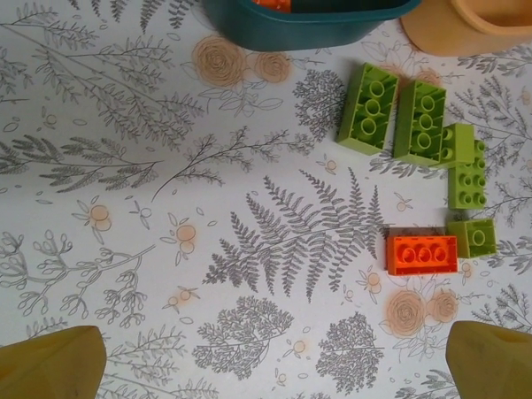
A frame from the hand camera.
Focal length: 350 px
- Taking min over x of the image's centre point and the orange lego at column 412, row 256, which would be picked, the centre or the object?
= the centre
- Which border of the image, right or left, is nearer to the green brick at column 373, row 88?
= right
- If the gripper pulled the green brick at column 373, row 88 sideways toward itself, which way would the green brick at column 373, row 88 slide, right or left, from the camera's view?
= left
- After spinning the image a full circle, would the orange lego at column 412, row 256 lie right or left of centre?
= right
